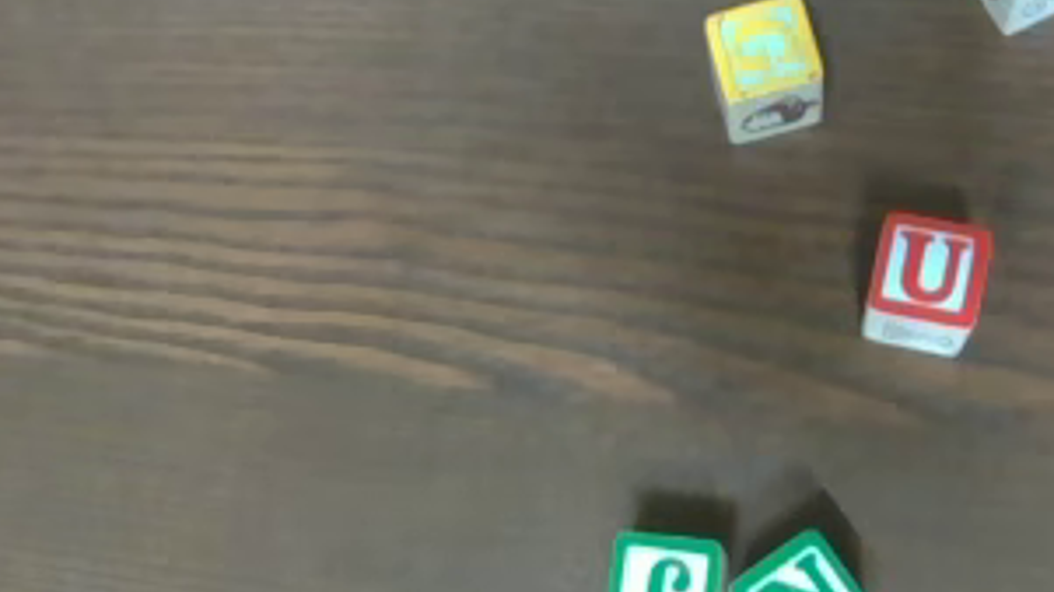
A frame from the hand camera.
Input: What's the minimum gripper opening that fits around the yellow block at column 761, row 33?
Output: approximately 1.1 inches
